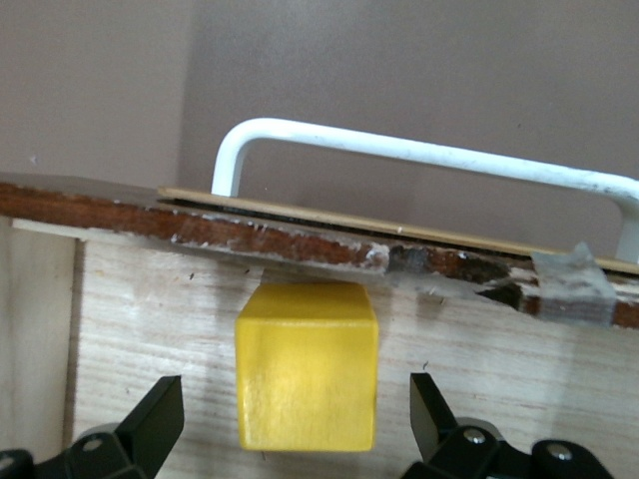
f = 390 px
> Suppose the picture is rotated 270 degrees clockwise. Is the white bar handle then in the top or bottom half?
top
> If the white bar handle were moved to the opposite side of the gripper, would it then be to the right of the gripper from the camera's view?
no
